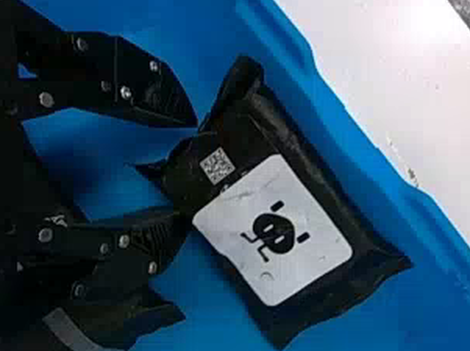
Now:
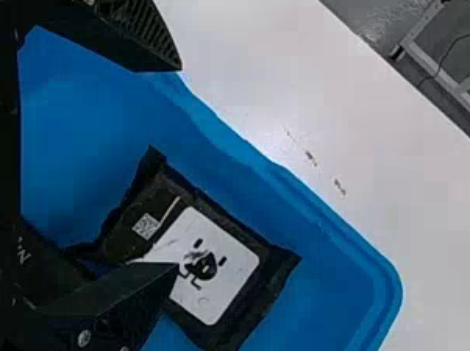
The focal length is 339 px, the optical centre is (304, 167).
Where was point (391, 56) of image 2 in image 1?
hidden
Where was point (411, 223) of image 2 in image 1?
out of view
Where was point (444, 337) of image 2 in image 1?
out of view
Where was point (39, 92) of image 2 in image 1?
hidden
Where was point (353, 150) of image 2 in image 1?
[459, 175]
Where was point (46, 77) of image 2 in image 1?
[123, 22]
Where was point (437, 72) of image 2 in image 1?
out of view
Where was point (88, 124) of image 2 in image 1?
hidden
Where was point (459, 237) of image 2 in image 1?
out of view
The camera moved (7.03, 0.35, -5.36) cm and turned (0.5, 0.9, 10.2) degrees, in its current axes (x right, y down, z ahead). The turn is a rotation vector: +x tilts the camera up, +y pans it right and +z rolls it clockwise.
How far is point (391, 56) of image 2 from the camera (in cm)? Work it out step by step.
Match in image 1: hidden, so can't triangulate
Depth by eye ≈ 131.0 cm
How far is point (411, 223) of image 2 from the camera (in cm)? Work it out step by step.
Match in image 1: out of view, so can't triangulate
Depth by eye ≈ 31.8 cm
